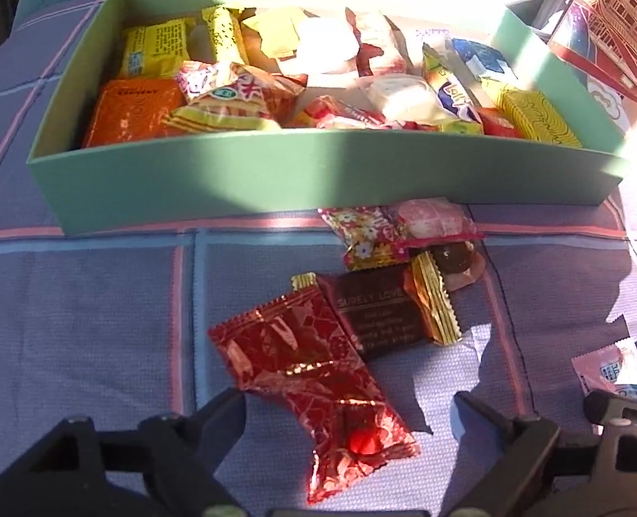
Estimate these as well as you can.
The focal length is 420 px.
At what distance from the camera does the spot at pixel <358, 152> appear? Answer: Approximately 19.7 centimeters.
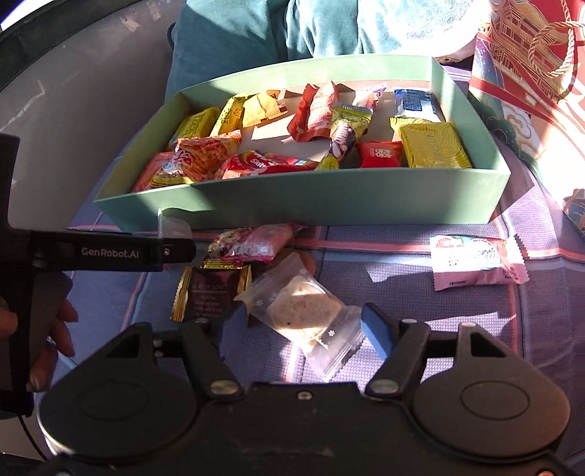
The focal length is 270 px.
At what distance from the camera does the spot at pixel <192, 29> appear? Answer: Approximately 45.9 centimeters.
